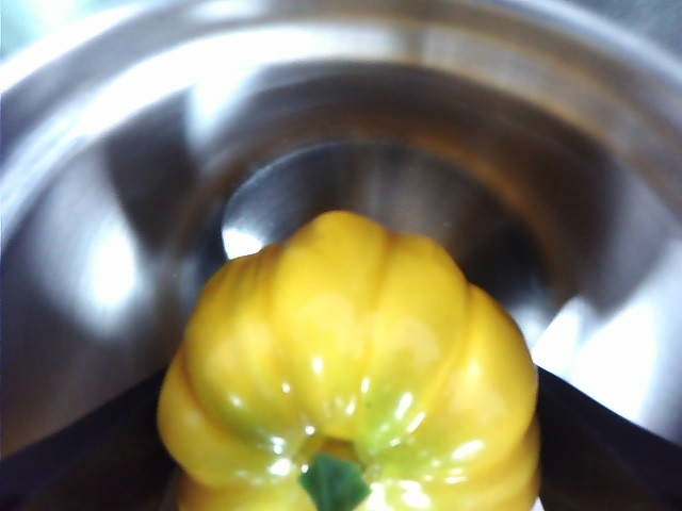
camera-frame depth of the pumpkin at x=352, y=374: 7.4 centimetres
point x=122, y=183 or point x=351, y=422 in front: point x=351, y=422
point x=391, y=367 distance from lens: 7.5 centimetres
